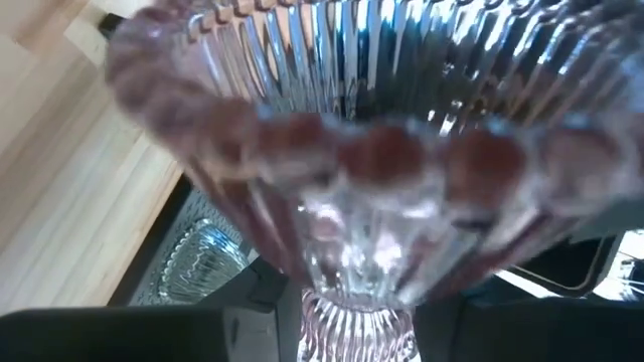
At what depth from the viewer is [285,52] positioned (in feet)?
0.286

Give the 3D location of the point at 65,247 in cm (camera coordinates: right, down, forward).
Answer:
(-25.3, 6.5, 32.2)

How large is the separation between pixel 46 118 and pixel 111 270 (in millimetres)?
242

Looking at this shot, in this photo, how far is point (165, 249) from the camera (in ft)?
0.709

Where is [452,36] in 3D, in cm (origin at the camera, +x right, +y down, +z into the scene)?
(3.4, -3.7, 8.2)

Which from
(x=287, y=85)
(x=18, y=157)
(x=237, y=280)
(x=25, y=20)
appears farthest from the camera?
(x=18, y=157)

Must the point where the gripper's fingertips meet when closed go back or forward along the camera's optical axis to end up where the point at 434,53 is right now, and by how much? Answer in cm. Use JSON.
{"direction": "back", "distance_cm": 2.4}

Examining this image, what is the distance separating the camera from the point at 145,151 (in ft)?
1.258

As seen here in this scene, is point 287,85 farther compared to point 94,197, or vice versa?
point 94,197

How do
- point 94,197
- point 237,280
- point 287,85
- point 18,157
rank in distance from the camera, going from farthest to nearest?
point 94,197
point 18,157
point 287,85
point 237,280

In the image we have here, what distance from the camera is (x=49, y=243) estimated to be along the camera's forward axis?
300 mm

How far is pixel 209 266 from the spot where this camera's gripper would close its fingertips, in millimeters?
165

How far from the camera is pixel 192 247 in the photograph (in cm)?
23.6

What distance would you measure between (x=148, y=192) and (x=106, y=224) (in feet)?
0.228

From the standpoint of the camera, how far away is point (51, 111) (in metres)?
0.249

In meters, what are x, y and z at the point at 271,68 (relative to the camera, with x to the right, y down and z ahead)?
(-0.013, -0.031, 0.089)

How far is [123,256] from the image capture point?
0.431 m

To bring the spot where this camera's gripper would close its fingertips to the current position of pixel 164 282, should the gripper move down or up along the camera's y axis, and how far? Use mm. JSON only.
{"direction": "down", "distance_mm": 51}

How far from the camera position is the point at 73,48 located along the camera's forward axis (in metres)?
0.245

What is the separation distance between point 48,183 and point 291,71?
28.7 centimetres

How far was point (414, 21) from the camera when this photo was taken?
8.3 centimetres

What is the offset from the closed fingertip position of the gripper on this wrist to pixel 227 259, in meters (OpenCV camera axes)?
(-0.081, 0.041, 0.141)

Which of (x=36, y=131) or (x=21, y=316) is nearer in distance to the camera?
(x=21, y=316)

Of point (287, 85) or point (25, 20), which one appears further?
point (25, 20)

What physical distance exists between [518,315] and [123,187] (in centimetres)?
41.1

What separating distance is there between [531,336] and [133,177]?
1.378 ft

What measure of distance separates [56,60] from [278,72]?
242 millimetres
